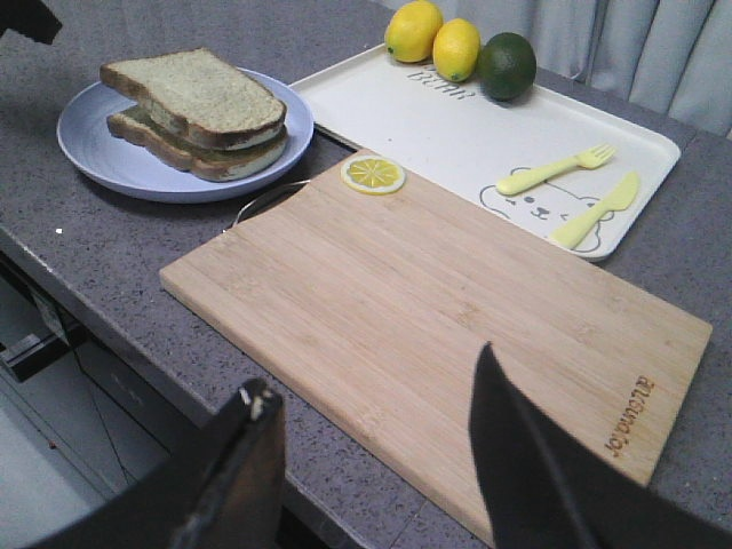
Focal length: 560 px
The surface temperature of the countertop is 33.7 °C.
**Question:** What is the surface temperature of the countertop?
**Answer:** The surface temperature of the countertop is 33.7 °C.

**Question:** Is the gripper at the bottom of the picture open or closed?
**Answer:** It is open

**Question:** What margin of depth does the point at 464,53 have over the point at 705,278?
**Answer:** 18.4 centimeters

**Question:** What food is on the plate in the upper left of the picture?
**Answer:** A sandwich

**Question:** Camera distance of the glossy white tray at pixel 456,133?
**Answer:** 60.6 centimeters

**Question:** depth of the wooden board at pixel 423,310
**Answer:** 39.7 centimeters

**Question:** Length of the straight line joining the wooden board at pixel 423,310 and the glossy white tray at pixel 456,133?
**Answer:** 27.7 centimeters

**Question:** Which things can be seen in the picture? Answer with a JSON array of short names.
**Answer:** ["sandwich", "blue plate", "wooden cutting board", "lemon slice", "white tray", "two lemons", "avocado", "yellow fork", "yellow knife", "speckled dark countertop", "gripper fingers"]

